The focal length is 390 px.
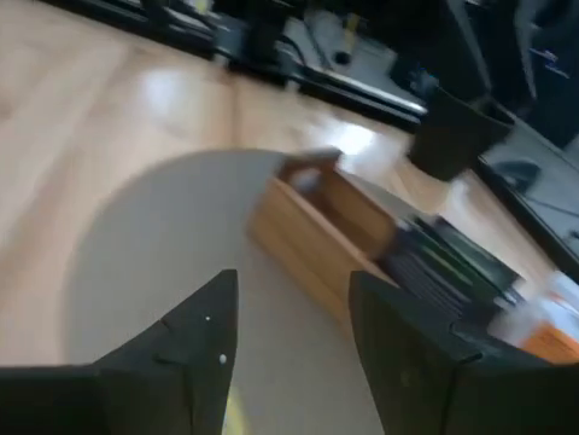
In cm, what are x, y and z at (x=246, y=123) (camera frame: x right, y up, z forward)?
(-4.8, 10.3, 42.9)

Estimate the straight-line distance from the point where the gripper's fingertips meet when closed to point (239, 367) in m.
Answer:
0.112

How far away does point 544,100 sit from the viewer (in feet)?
14.166

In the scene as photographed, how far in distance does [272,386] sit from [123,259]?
10.9cm

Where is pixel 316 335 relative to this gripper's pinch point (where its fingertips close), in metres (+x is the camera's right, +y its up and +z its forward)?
(0.013, -0.052, 0.130)

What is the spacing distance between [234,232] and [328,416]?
0.135 metres

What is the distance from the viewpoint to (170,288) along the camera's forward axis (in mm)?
221

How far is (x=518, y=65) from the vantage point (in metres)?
0.250

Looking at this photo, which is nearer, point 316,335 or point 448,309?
point 448,309

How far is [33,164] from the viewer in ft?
0.820

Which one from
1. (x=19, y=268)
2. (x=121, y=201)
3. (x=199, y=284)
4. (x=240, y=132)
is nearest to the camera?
(x=19, y=268)

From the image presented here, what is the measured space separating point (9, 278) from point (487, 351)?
20.9 cm

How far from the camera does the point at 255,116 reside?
1.484 ft

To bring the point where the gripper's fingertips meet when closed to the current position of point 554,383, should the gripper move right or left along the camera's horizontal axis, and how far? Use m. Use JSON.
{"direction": "right", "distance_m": 0.027}

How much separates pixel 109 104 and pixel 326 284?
0.255m

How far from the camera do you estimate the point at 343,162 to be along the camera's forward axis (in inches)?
17.93

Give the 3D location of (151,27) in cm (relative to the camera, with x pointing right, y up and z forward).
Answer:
(-18.1, 24.9, 50.0)

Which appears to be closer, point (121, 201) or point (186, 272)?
point (186, 272)

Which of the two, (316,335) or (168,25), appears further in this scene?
(168,25)

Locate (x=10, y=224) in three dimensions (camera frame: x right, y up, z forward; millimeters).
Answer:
(-157, -4, 208)

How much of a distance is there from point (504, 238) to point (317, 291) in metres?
0.319

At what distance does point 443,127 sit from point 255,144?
0.248 metres

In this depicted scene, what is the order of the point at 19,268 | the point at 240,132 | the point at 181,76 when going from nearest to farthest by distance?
the point at 19,268 < the point at 240,132 < the point at 181,76

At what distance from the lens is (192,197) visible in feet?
0.957

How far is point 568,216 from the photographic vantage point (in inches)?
124.78

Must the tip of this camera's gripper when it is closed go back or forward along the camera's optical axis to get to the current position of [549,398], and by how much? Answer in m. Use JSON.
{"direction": "back", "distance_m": 0.063}

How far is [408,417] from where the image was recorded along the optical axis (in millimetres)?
78
